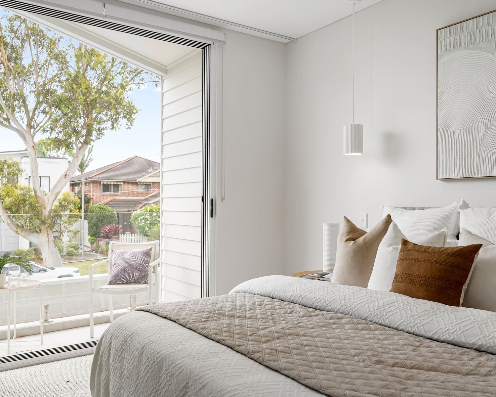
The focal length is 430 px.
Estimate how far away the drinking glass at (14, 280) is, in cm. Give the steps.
Edges: (13, 271), (13, 287)
Physical size ≈ 12.1 cm
Size in pixels = 287 - 271 = 16 px
Distance from the camera = focal length × physical size / size in pixels = 430 × 12.1 / 16 = 325.2 cm
